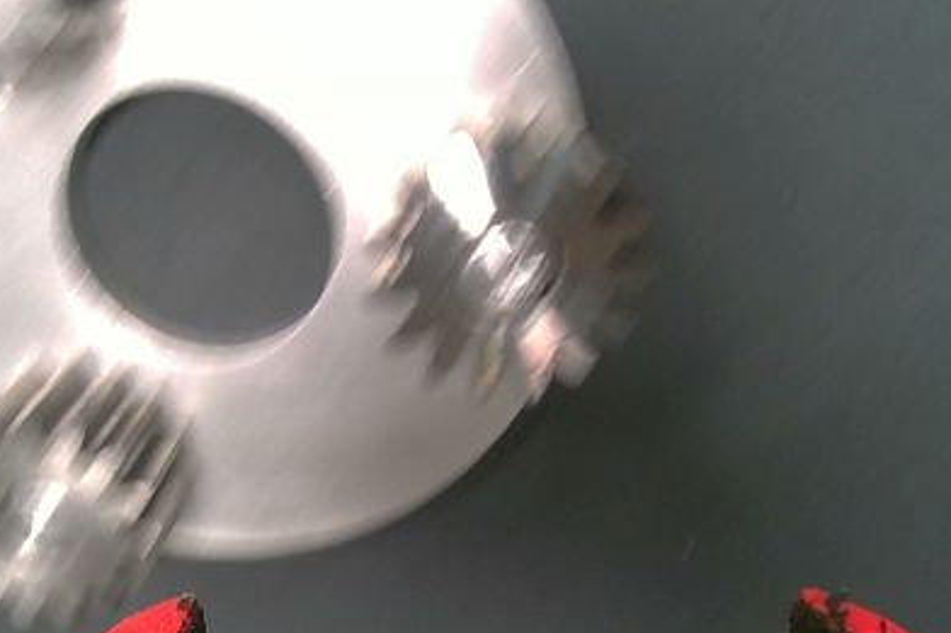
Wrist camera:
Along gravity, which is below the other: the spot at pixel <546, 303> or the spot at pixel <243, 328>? The spot at pixel <243, 328> is lower.
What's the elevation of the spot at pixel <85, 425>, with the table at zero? It's 2.3 cm up.
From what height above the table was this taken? It's 16.7 cm up.
